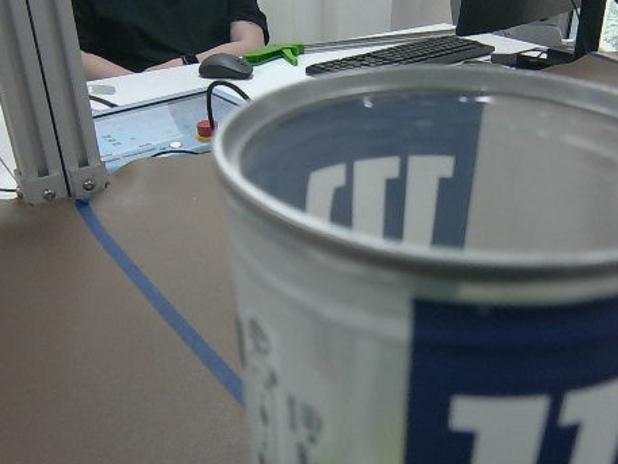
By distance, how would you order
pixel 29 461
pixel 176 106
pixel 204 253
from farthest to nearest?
pixel 176 106 → pixel 204 253 → pixel 29 461

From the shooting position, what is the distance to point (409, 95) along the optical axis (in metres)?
0.177

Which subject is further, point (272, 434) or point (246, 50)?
point (246, 50)

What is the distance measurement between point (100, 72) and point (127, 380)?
4.240 feet

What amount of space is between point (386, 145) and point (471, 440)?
8.2 centimetres

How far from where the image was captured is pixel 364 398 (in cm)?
15.6

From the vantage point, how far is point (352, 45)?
1.450 metres

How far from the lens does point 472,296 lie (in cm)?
10.3

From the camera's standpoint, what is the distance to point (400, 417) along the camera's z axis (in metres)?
0.155

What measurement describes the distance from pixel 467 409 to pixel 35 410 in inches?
10.53

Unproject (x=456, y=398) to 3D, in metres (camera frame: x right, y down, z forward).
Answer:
(0.035, 0.040, 0.148)

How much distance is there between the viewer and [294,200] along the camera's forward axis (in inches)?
6.61

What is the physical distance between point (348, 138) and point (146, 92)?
3.449ft

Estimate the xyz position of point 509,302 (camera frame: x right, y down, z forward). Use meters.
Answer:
(0.034, 0.012, 0.103)

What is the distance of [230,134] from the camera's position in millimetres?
146

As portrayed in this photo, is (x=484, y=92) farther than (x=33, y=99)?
No

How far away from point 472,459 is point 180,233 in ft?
1.230

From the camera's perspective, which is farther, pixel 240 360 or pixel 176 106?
pixel 176 106

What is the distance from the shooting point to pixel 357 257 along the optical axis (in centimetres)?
10.4

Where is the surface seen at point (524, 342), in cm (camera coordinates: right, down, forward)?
(3.7, 1.9, 10.6)

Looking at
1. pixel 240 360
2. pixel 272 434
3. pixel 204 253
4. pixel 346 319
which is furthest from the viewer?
pixel 204 253

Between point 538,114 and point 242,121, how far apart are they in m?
0.084

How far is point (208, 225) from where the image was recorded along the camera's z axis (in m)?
0.508
